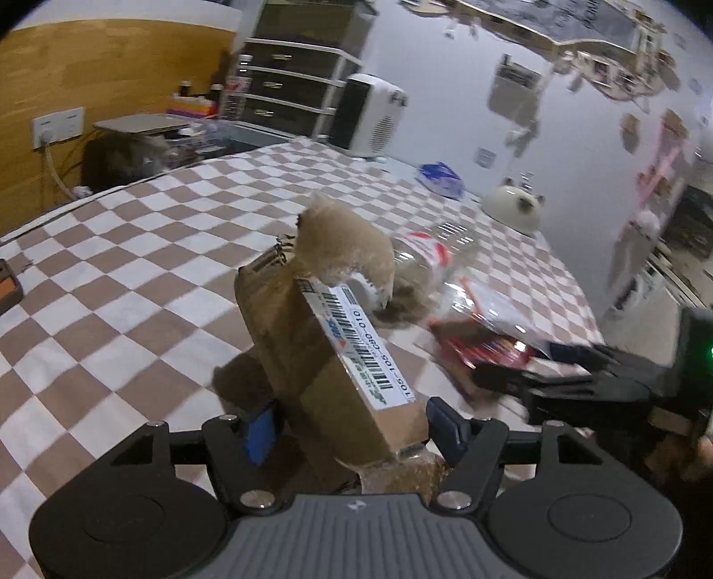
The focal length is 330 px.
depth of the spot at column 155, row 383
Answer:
roughly 18.0 cm
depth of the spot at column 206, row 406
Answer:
roughly 18.2 cm
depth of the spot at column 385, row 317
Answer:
roughly 30.8 cm
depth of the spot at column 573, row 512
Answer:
roughly 4.8 cm
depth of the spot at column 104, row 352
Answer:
roughly 17.9 cm
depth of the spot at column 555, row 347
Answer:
roughly 27.1 cm
